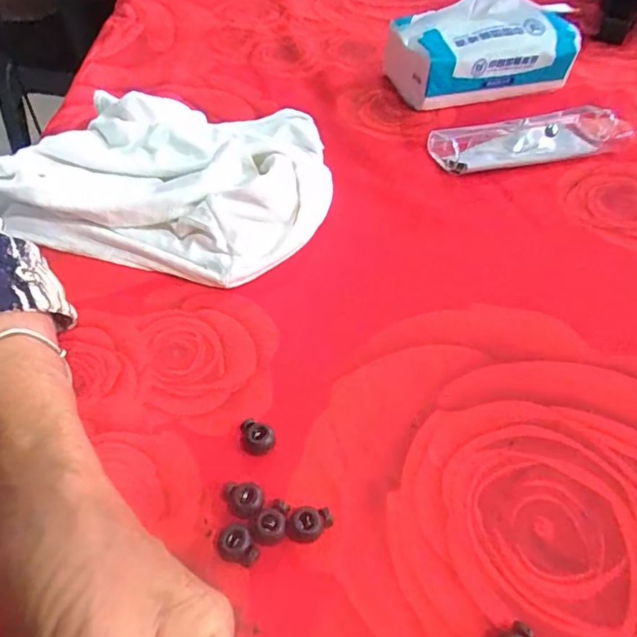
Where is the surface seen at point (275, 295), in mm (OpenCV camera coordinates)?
(-28, -15, 325)

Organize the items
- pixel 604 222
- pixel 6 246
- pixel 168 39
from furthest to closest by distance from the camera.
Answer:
pixel 168 39 → pixel 604 222 → pixel 6 246

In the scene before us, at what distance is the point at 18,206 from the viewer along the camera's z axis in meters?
0.34

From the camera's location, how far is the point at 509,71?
1.481 feet

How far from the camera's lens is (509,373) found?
28.3 centimetres

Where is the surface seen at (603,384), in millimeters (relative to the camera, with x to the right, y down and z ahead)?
(159, 37, 277)

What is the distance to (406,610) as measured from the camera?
0.21 m

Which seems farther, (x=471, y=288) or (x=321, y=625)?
(x=471, y=288)

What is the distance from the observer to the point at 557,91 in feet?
1.57

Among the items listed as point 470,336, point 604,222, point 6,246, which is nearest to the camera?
point 6,246

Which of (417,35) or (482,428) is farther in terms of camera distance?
(417,35)

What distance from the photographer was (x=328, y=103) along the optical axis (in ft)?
1.56

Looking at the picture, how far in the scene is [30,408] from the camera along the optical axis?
0.683 ft

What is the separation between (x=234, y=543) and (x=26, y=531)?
84mm

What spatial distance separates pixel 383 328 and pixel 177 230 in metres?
0.15

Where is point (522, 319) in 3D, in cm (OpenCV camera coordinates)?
(12.6, 0.1, 30.7)

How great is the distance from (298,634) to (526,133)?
0.40 m

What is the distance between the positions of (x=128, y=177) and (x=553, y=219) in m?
0.31

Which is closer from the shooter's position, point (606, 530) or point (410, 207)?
point (606, 530)

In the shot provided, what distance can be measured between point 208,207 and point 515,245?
0.21 m

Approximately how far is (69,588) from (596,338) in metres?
0.29

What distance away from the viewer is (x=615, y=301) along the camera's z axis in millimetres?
312

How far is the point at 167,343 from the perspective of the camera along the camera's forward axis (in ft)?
0.98
